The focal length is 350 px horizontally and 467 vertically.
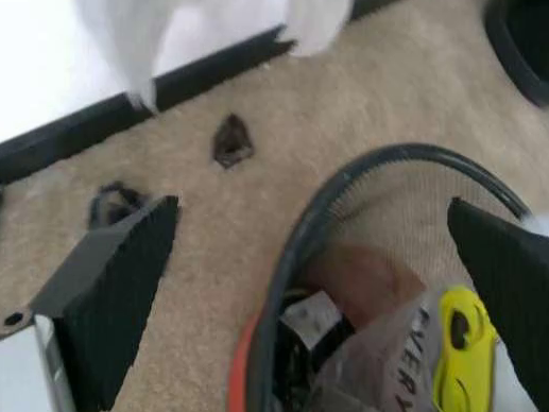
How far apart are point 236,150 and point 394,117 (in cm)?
28.2

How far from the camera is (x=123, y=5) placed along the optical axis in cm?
19.9

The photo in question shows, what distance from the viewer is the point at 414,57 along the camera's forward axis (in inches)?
25.03

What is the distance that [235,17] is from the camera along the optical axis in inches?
16.64

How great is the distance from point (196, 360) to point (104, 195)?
178 mm

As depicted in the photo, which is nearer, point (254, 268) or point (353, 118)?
point (254, 268)

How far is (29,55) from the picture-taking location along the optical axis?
29.5 centimetres

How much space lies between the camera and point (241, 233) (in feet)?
1.462

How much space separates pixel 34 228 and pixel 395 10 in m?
0.640

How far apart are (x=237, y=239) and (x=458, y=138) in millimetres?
430

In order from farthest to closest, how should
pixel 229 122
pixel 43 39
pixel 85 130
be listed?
pixel 229 122 > pixel 85 130 > pixel 43 39

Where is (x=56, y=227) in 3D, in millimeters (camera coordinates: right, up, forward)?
(-239, -18, 381)

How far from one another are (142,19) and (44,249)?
0.252 m

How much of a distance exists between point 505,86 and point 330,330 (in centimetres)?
57.0

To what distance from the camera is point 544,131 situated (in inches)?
27.03

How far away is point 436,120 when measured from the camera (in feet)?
1.989

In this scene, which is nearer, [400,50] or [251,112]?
[251,112]

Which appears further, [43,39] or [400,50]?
[400,50]

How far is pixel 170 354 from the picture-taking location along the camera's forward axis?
382 mm

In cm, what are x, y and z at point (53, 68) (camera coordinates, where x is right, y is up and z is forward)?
(-20.2, 9.4, 31.9)

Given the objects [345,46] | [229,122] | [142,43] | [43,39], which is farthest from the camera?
[345,46]

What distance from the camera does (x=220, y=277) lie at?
0.422 meters

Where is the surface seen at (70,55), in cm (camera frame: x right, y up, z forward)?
(-18.8, 10.4, 32.1)
